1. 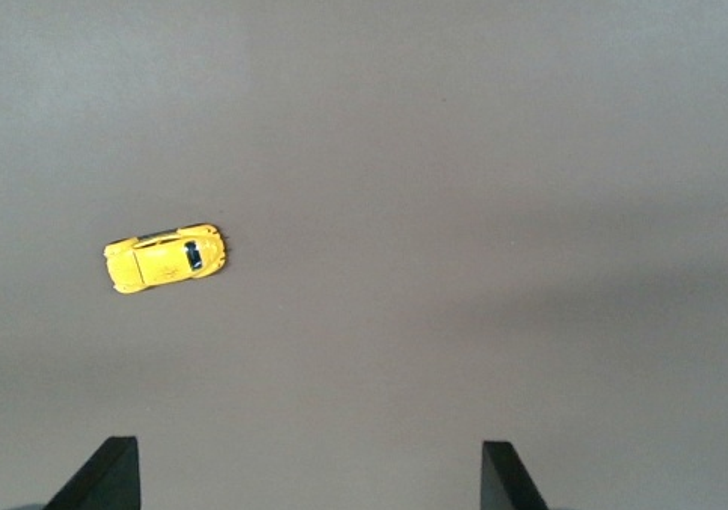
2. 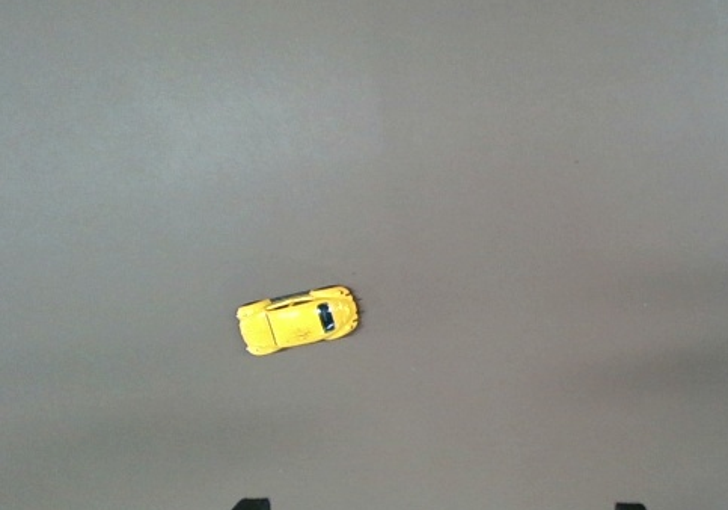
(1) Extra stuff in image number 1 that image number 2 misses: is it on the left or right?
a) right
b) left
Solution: a
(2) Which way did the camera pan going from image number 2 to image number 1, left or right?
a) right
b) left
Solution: a
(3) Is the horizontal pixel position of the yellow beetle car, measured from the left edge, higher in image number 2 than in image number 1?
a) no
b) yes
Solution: b
